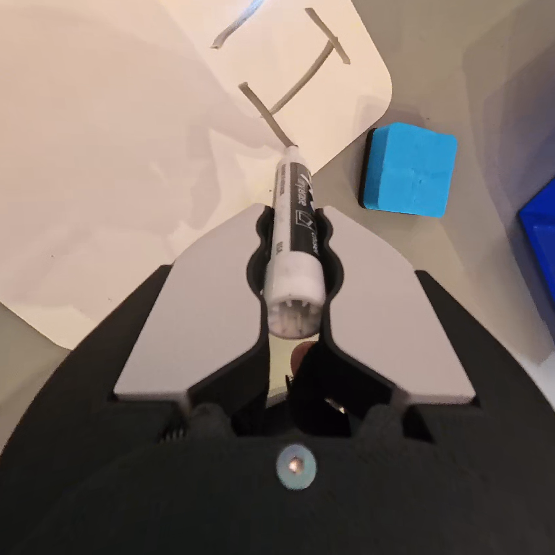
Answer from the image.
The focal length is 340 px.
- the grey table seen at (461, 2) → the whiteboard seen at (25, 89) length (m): 0.24
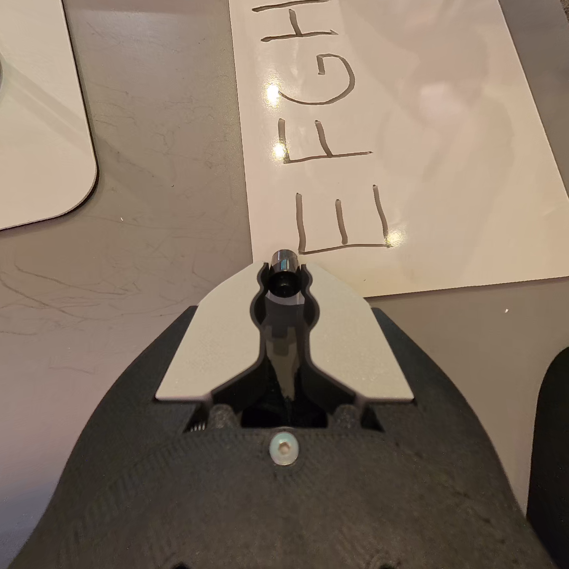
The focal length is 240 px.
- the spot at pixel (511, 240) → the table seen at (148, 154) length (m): 0.25
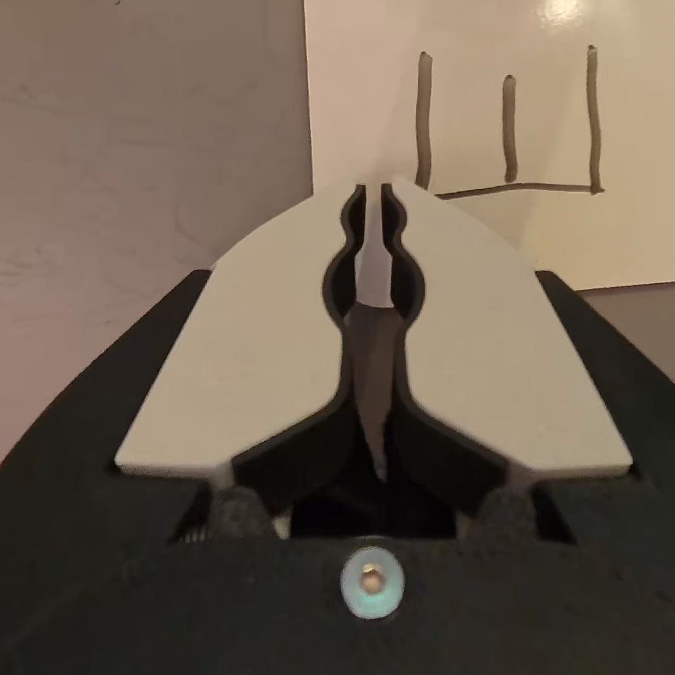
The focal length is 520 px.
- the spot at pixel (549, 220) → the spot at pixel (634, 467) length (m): 0.11
